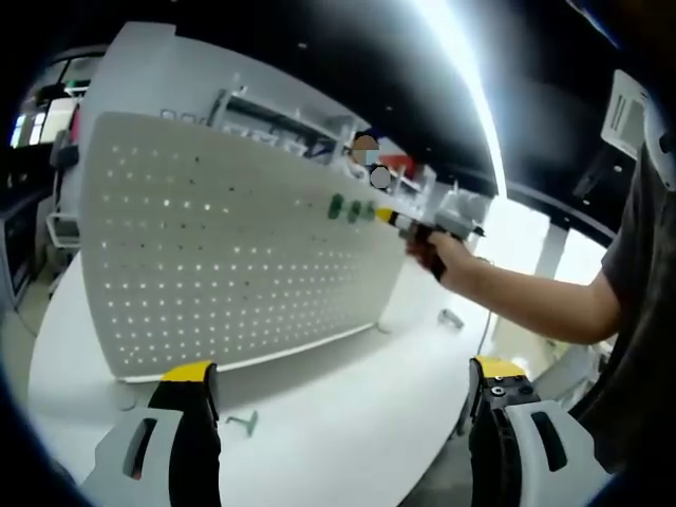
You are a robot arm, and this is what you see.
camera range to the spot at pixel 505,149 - 2.658m
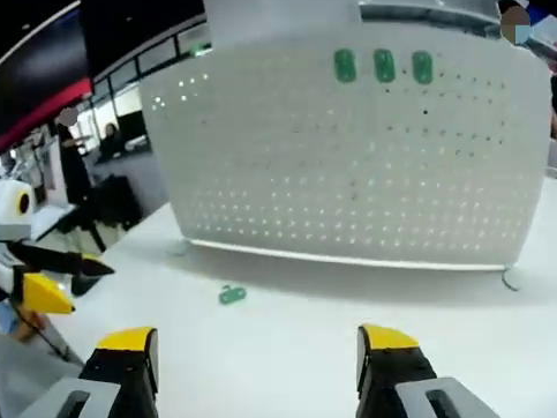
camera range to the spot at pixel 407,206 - 0.329m
